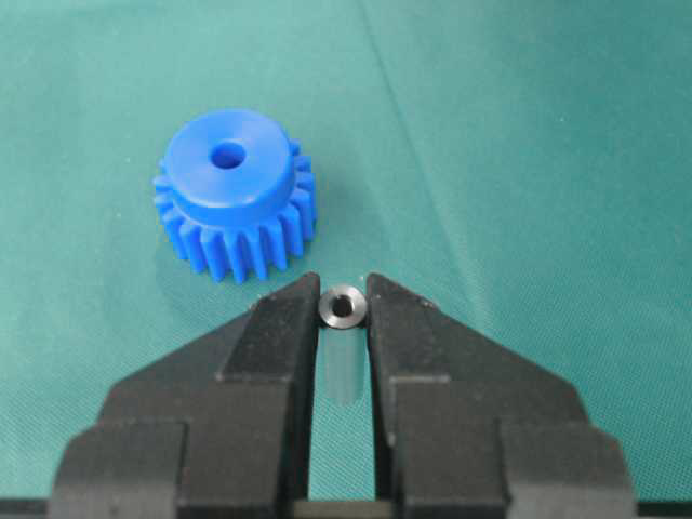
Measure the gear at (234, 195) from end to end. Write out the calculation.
Actual size: about 7.0 cm
Edges: (228, 110), (241, 281)
Apparent size = sqrt((241 - 228)^2 + (281 - 110)^2) = 171 px
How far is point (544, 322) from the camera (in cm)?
28.1
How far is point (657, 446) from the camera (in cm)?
25.5
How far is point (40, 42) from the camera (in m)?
0.369
